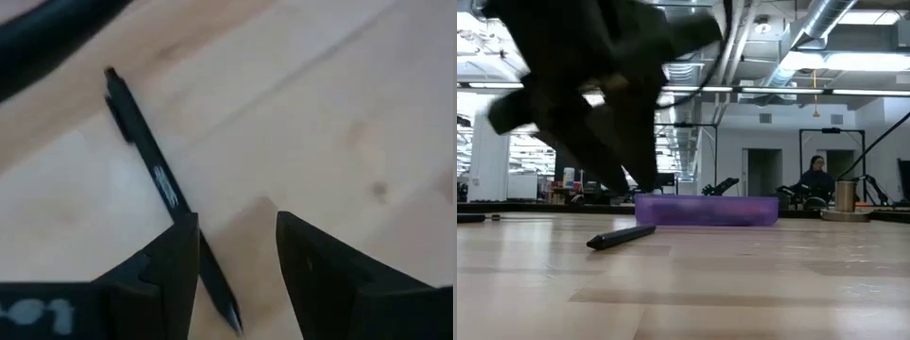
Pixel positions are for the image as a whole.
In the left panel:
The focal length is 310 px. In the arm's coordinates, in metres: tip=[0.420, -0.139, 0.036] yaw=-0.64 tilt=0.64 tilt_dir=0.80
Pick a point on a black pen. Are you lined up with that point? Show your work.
Black pen: at (156, 175)
Where the gripper would land if it went straight down: (226, 235)
Error right in the image ≈ -0.033 m
Error up in the image ≈ 0.028 m
Image right, in the arm's axes = (cos(yaw), sin(yaw)) = (cos(-0.64), sin(-0.64)) = (0.802, -0.597)
Image up, in the arm's axes = (-sin(yaw), cos(yaw)) = (0.597, 0.802)
Move = error right × image right + error up × image up = -0.033 × (0.802, -0.597) + 0.028 × (0.597, 0.802) = (-0.010, 0.042) m
Target = tip + move = (0.420, -0.139) + (-0.010, 0.042) = (0.410, -0.097) m
Distance to move = √((-0.010)² + 0.042²) = 0.043 m
Lined up (within 0.02 m)? 0.043 ≥ 0.02, so no
